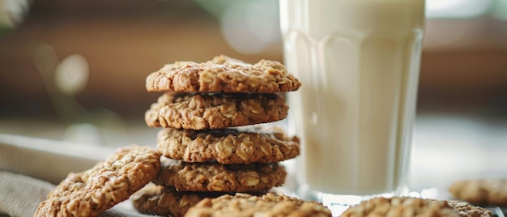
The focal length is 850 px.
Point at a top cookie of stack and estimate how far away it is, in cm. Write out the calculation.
Position in the image: (218, 94)
Edge pixels: (148, 91), (299, 86)
Apparent size = √((299 − 148)² + (91 − 86)²) = 151 px
Actual size ≈ 7.4 cm
Depth = focal length × actual size / apparent size = 850 × 7.4 / 151 = 41.7 cm
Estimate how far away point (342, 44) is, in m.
0.48
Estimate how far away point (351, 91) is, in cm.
48.4
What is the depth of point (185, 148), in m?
0.42
